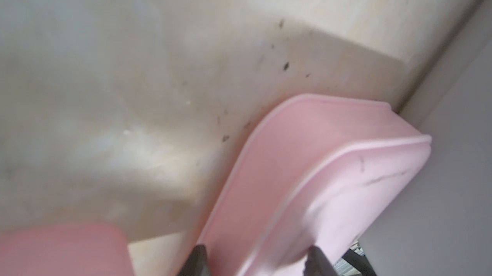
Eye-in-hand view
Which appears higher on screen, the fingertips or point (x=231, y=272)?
the fingertips
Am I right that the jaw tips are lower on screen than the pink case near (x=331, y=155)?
yes
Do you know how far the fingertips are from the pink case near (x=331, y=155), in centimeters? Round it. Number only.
5
